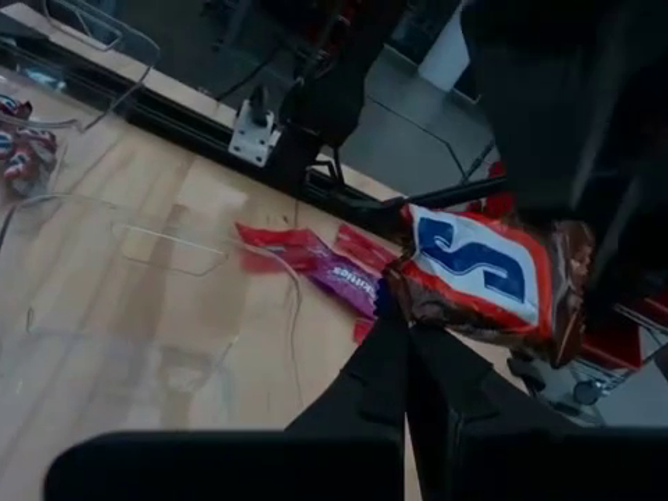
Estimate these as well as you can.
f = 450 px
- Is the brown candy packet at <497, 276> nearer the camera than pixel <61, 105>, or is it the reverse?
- The brown candy packet at <497, 276>
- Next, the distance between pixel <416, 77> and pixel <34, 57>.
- Approximately 5108 mm
